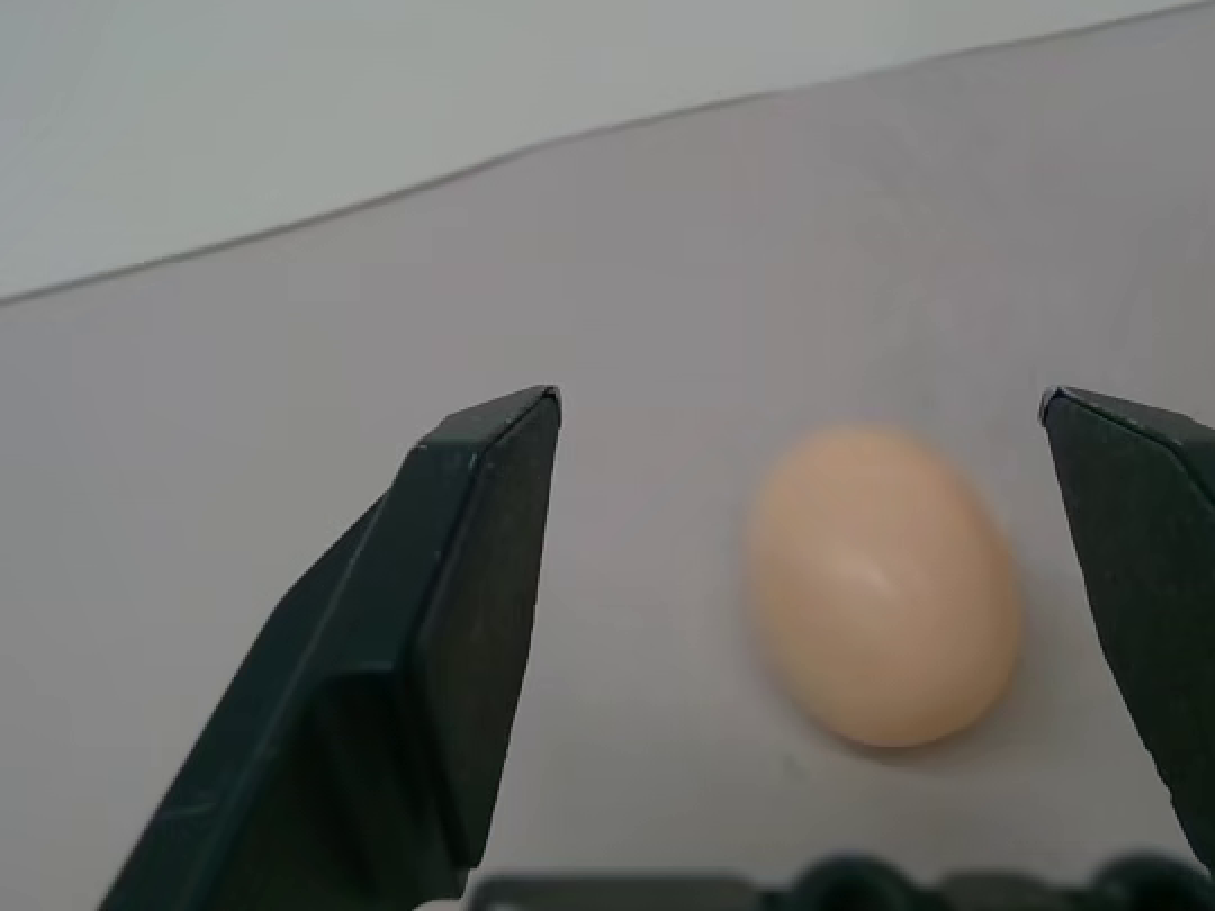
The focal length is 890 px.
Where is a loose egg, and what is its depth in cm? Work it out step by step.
Position in the image: (883, 581)
Edge pixels: (883, 428), (883, 747)
Size in the image = 747 - 428 = 319 px
True size ≈ 4.7 cm
Distance from the camera = focal length * true size / size in the image = 890 * 4.7 / 319 = 13.1 cm
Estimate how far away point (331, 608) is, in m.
0.06
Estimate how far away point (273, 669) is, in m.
0.06
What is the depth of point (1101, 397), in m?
0.10
